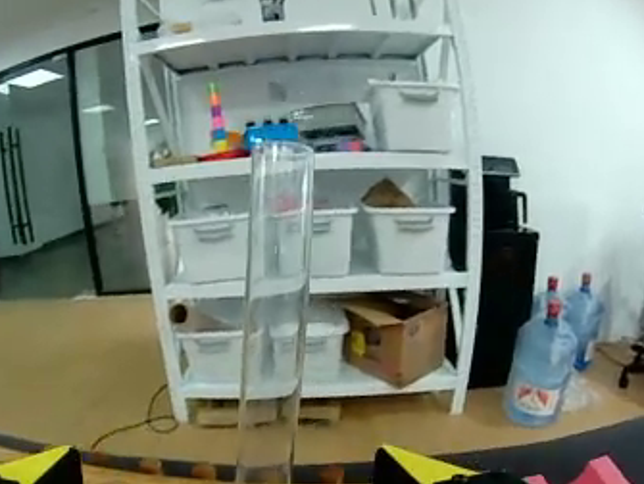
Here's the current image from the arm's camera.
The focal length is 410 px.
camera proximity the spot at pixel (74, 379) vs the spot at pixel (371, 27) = spot at pixel (371, 27)
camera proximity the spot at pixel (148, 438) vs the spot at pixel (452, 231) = spot at pixel (148, 438)
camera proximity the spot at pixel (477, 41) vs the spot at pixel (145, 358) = spot at pixel (477, 41)
